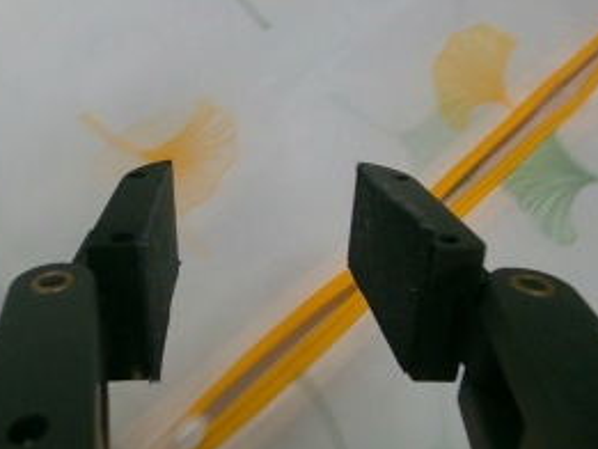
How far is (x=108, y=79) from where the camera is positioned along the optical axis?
0.19 metres

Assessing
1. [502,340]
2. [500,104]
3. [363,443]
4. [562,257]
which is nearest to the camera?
[502,340]

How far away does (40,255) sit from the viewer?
16.3 cm

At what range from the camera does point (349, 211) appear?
18.6 centimetres

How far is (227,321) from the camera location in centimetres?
16.2

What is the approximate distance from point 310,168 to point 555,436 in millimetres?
141

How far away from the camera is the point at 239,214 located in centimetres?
17.8

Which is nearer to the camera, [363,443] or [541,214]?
[363,443]

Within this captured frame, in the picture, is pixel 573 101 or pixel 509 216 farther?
pixel 573 101

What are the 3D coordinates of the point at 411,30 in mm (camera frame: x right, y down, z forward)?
(48, -84, 222)

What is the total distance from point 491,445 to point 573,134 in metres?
0.17

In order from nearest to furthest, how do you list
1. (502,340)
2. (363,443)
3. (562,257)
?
(502,340)
(363,443)
(562,257)

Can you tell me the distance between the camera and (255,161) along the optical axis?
0.19 m

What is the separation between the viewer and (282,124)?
0.644ft

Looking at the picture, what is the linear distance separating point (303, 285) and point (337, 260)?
0.02 metres

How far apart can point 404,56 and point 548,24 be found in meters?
0.07

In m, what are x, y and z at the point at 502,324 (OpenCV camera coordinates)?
(0.028, 0.014, 0.073)

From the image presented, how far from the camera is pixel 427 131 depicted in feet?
0.67

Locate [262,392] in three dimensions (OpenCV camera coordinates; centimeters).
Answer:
(-1.2, 5.2, 15.5)

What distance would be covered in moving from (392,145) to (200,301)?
0.314 ft

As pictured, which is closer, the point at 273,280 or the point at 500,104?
the point at 273,280

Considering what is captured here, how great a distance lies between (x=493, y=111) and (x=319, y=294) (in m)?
0.11

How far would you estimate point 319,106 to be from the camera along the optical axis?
0.662ft
